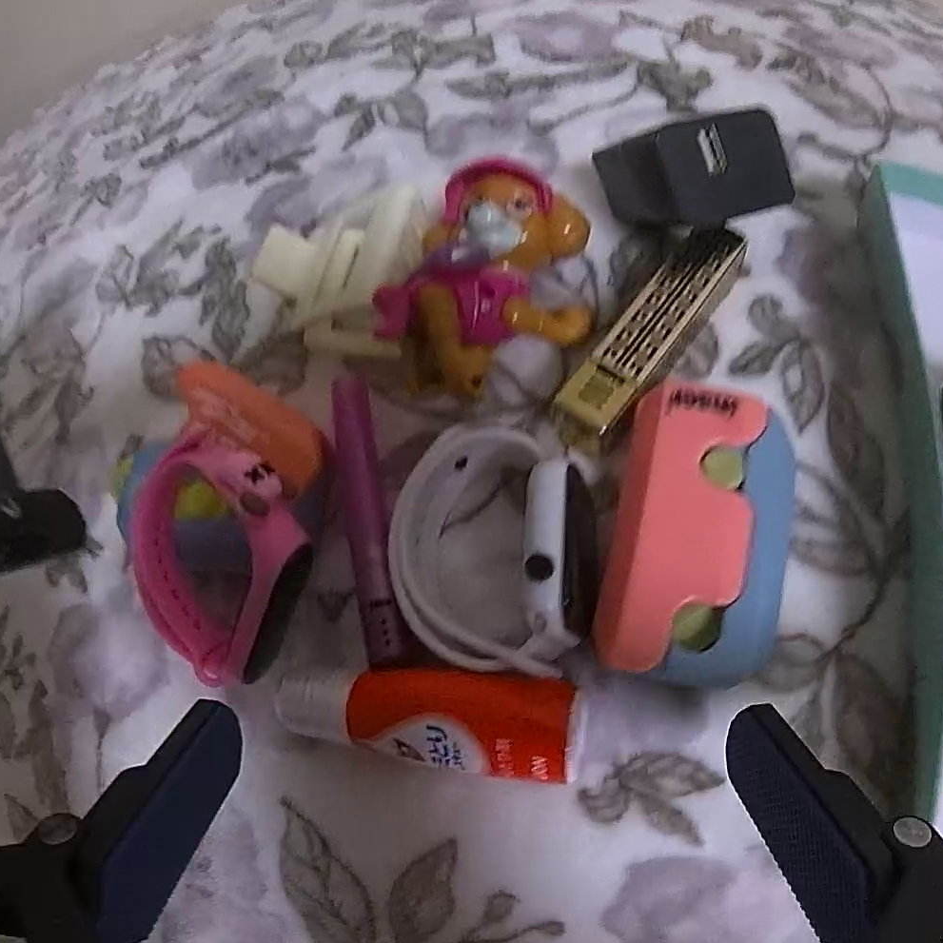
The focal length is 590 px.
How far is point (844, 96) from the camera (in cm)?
16.6
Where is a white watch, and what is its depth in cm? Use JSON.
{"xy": [560, 574], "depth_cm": 11.1}
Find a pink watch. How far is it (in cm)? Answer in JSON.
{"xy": [227, 655], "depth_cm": 13.4}
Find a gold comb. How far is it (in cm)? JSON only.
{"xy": [645, 342], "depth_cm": 13.4}
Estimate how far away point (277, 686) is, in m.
0.15
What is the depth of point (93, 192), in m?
0.27
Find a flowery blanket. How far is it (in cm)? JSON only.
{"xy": [370, 926], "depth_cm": 12.5}
